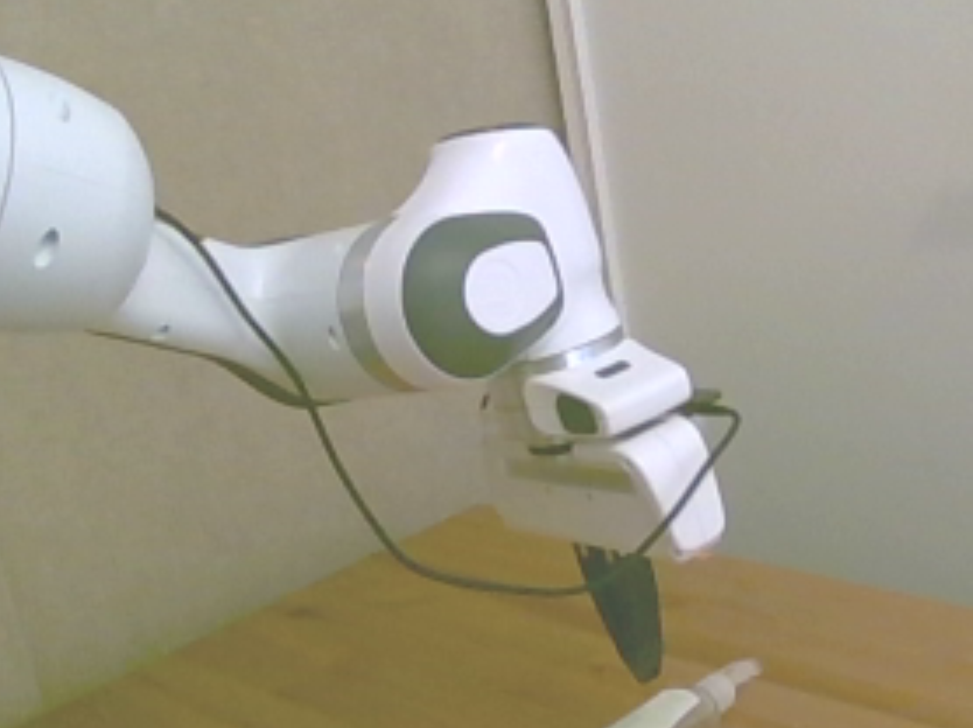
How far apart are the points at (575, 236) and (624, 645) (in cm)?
26.0
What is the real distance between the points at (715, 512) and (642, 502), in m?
0.041
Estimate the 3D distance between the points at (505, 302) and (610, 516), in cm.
15.8
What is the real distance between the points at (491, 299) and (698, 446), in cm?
14.6
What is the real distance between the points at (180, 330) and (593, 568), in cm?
29.0
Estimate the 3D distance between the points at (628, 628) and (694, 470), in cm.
13.7
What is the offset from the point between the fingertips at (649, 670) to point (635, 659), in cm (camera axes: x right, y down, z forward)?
-0.8, -1.0, -1.5
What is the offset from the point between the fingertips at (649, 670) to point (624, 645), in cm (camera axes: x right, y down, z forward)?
-1.5, -1.8, -1.1
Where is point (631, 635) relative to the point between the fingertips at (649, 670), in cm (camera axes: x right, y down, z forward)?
-1.0, -2.6, -2.2
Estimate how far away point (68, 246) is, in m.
0.530
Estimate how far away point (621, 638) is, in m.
0.861
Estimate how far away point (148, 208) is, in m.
0.568
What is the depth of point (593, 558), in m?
0.853
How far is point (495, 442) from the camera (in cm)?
88.5
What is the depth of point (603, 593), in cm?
85.8
